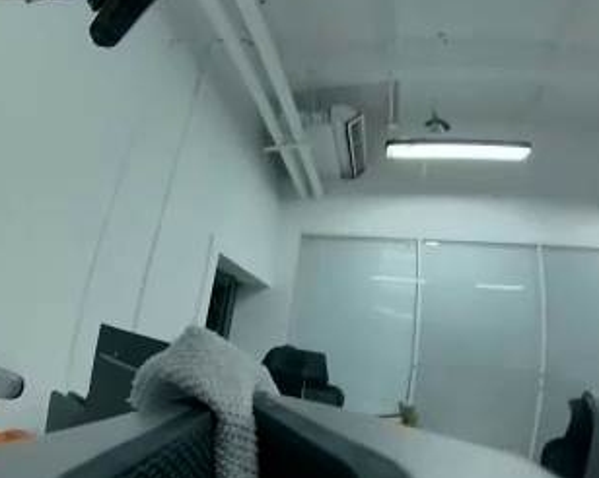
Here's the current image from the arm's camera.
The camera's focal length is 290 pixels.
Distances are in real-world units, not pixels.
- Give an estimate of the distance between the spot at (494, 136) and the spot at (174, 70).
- around 3.09 m
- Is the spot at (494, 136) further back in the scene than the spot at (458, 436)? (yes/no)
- yes
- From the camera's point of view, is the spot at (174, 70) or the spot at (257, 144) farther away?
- the spot at (257, 144)
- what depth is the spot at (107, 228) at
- around 1.05 m
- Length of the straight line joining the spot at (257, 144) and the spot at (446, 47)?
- around 1.85 m
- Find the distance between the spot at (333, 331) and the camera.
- around 2.75 m
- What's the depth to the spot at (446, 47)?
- around 2.23 m
